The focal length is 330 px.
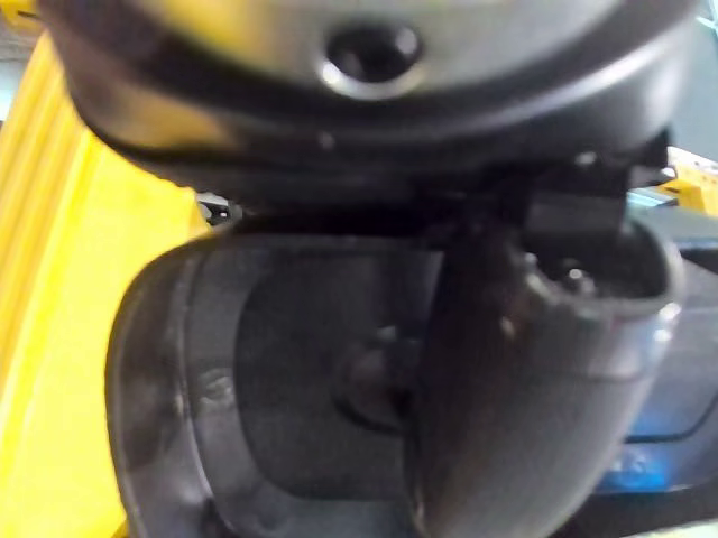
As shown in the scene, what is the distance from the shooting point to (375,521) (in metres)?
0.111

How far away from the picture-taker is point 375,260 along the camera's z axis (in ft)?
0.272

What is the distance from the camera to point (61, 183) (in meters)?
0.227

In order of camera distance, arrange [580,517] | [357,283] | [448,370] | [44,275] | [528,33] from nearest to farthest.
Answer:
[528,33] → [448,370] → [357,283] → [580,517] → [44,275]

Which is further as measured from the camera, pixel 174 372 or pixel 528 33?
pixel 174 372

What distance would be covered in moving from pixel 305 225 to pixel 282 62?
0.114ft

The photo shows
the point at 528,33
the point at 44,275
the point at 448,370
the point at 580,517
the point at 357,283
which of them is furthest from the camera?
the point at 44,275

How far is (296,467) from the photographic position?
110 millimetres

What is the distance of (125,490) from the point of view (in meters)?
0.091

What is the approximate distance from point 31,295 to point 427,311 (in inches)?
9.99

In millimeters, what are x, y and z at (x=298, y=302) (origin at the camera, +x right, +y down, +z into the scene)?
(-20, 4, 92)

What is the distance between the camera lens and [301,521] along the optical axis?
0.369 ft

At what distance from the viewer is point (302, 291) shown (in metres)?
0.090

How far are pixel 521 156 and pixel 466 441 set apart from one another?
49 millimetres

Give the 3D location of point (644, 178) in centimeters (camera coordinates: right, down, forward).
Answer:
(5.1, -2.0, 6.3)

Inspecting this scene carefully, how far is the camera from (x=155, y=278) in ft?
0.269

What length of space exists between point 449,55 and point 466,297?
0.036m

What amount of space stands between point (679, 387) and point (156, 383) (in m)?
0.170

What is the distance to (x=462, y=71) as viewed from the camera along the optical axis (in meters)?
0.044

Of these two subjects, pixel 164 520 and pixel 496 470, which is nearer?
pixel 496 470

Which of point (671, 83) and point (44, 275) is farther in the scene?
point (44, 275)

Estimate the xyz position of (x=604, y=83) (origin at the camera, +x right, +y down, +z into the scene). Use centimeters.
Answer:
(3.0, -2.6, 4.3)
